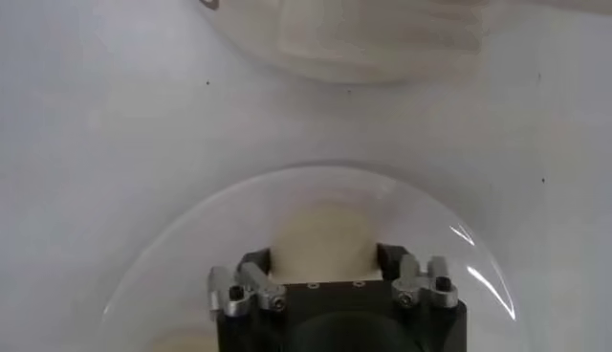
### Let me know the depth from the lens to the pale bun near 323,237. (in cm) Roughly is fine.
Roughly 23 centimetres.

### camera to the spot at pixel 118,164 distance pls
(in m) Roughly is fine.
Roughly 0.23 metres.

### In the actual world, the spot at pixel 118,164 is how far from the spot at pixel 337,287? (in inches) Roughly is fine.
Roughly 7 inches.

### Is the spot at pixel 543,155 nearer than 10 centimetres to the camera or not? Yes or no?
No.

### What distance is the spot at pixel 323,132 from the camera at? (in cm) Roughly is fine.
Roughly 25 centimetres.

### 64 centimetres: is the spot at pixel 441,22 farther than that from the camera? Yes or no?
No.

